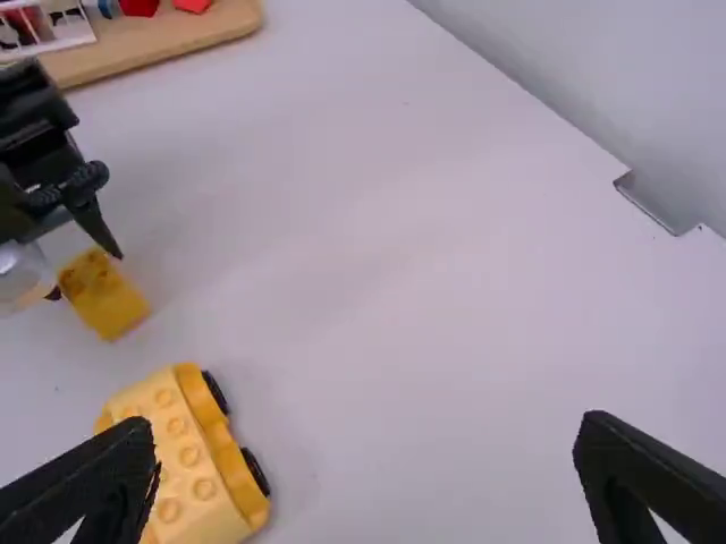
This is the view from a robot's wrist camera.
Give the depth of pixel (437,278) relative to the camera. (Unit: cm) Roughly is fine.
31 cm

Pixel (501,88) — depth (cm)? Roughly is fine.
42 cm

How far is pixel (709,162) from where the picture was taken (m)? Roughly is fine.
0.34 m

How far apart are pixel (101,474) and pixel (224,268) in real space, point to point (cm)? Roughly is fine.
23 cm

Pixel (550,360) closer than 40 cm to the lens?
yep

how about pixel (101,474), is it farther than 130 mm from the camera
nope

